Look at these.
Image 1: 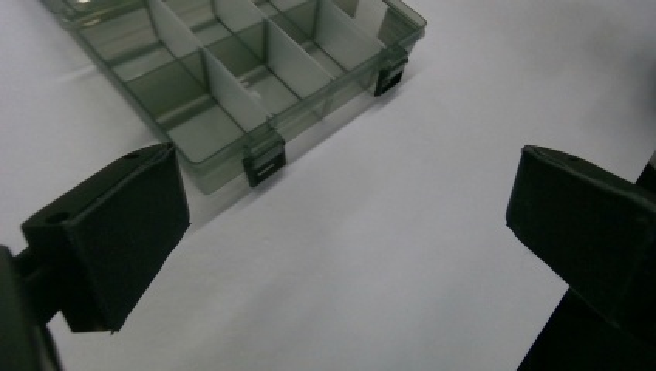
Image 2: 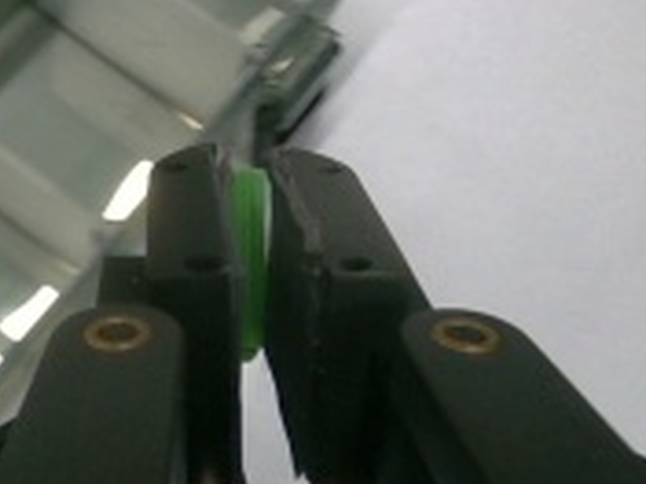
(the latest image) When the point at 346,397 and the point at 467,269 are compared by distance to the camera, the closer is the point at 346,397.
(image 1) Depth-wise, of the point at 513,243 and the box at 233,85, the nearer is the box at 233,85.
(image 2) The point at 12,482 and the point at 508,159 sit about 181 mm from each other.
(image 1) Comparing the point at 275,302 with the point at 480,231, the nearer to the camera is the point at 275,302.
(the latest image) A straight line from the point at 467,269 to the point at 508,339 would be 125 mm long.
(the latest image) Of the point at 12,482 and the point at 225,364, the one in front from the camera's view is the point at 12,482.
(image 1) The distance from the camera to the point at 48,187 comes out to 184 mm.
